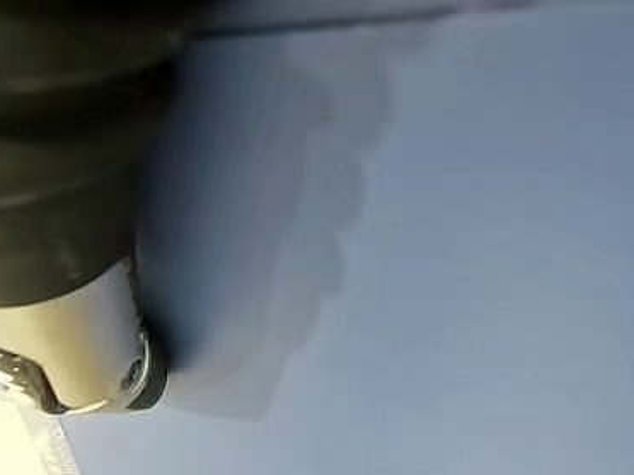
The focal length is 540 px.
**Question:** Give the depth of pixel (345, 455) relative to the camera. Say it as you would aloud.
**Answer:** ten centimetres

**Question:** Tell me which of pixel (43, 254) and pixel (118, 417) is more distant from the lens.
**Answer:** pixel (118, 417)

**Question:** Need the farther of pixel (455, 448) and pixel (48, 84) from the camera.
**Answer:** pixel (455, 448)

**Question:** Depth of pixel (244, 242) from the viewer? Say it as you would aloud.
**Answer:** nine centimetres

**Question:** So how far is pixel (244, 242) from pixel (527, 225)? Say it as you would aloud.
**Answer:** four centimetres

